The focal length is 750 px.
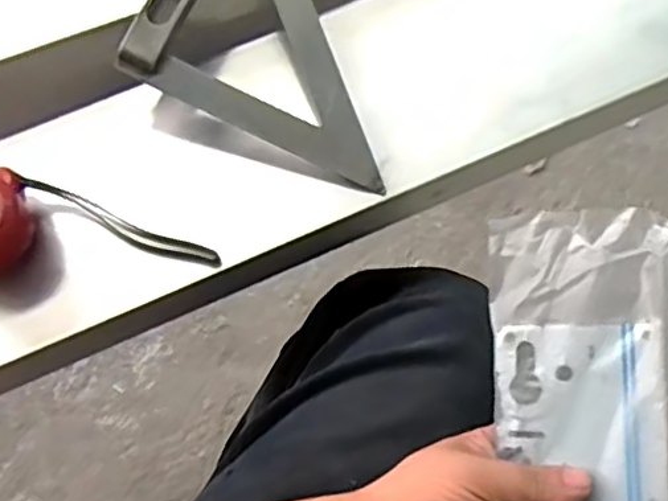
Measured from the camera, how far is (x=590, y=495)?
362mm

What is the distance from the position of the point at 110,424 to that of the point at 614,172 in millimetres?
717

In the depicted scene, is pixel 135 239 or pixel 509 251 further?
pixel 135 239

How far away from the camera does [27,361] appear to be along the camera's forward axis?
1.558ft

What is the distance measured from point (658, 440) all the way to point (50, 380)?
2.525 feet

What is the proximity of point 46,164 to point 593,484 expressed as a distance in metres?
0.405

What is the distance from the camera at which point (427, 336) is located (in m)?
0.464

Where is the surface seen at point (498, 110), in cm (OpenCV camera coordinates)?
(11.3, -9.5, 51.4)

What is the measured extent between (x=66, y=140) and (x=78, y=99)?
3.2 centimetres

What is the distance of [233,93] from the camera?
51.2 centimetres

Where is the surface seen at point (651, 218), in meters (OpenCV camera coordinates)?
(0.165, -0.016, 0.384)

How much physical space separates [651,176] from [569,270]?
67.9 cm

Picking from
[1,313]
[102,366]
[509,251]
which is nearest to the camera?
[509,251]

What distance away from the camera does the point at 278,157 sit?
52.1cm

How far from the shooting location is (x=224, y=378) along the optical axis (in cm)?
92.8

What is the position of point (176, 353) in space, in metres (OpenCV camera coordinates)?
(-0.194, 0.130, 0.940)

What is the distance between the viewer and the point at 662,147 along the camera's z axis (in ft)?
3.278

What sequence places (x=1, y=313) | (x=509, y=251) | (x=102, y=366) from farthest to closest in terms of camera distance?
(x=102, y=366)
(x=1, y=313)
(x=509, y=251)

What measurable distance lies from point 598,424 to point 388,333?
0.153 m

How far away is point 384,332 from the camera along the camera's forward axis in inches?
18.98

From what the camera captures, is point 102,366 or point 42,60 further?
point 102,366

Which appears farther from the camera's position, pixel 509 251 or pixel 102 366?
pixel 102 366

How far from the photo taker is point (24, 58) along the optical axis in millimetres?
521
